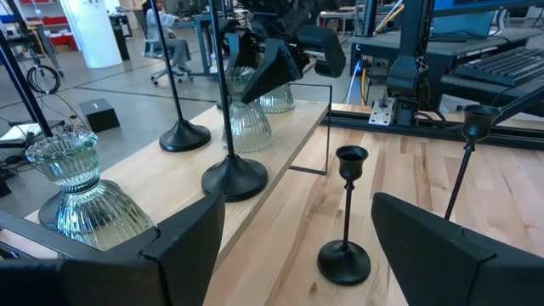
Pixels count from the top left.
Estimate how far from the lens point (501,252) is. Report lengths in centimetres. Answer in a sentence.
Point (501,252) appears at a camera distance of 6.1 cm.
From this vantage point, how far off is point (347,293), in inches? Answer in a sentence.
The depth of point (347,293) is 12.7 in.
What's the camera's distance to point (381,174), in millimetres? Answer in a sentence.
The z-distance from the camera to point (381,174) is 531 mm.
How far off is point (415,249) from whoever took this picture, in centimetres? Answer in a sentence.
The estimated depth of point (415,249) from the camera is 7.9 cm.
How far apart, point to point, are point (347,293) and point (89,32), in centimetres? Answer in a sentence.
The 3D distance between point (347,293) and point (89,32) comes to 611.7 cm.
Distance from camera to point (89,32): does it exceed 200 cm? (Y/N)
Y.
